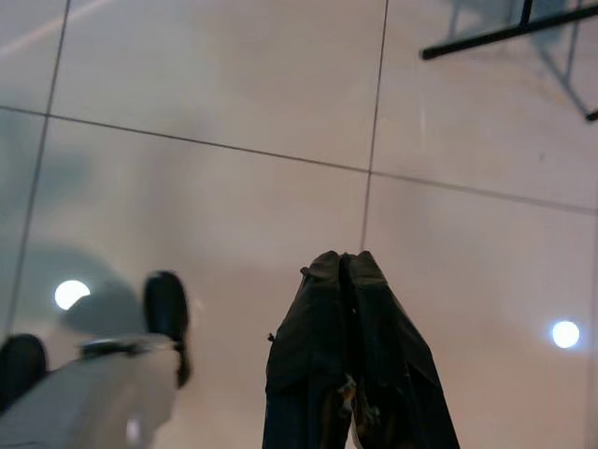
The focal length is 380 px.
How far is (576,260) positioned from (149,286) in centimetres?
90.3

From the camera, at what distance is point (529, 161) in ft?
2.72

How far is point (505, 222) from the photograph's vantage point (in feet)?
2.66

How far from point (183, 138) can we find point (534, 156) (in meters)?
0.74

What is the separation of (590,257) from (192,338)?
2.889 ft

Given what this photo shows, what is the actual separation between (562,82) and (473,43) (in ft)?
0.80

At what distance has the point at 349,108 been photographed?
745 mm

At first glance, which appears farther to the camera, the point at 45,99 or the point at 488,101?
the point at 488,101

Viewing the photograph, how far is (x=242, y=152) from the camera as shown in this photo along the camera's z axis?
0.69 metres

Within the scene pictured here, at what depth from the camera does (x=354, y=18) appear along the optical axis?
771 millimetres

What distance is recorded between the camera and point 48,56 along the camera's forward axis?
2.036 feet

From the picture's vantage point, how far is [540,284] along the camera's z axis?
0.83 meters

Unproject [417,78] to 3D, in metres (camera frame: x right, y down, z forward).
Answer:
(0.246, -0.292, 0.780)

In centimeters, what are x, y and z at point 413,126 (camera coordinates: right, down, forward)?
(23.5, -18.9, 77.3)

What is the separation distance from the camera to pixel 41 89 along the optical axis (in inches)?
24.13

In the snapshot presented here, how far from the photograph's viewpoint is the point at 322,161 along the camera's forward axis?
2.359 feet

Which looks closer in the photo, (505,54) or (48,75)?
(48,75)

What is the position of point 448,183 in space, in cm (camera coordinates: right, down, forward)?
(31.3, -7.4, 78.4)

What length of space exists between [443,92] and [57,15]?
0.72 metres

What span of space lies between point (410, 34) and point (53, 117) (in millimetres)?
689
